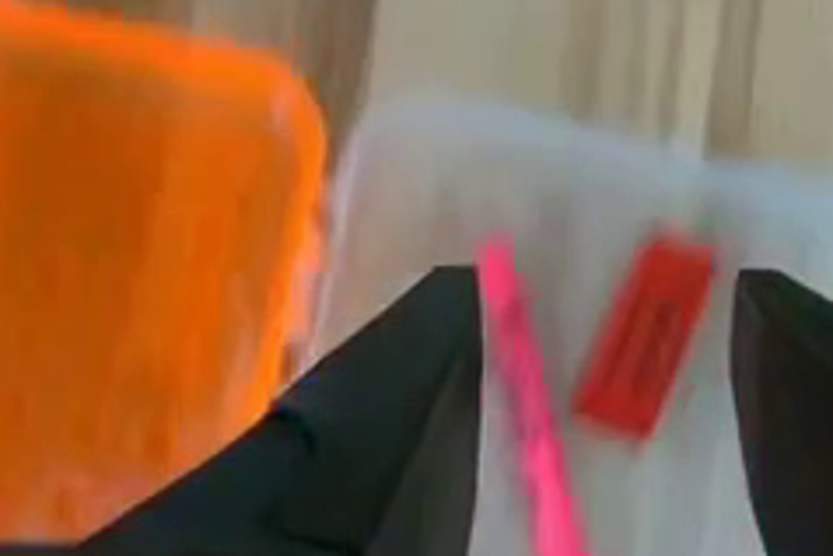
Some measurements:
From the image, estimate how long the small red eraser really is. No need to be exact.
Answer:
5 cm.
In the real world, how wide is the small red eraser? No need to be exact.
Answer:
2 cm.
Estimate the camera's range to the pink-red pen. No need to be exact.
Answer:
28 cm.
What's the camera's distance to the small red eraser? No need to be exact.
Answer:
28 cm.
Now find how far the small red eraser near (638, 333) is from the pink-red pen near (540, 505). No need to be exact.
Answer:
5 cm.
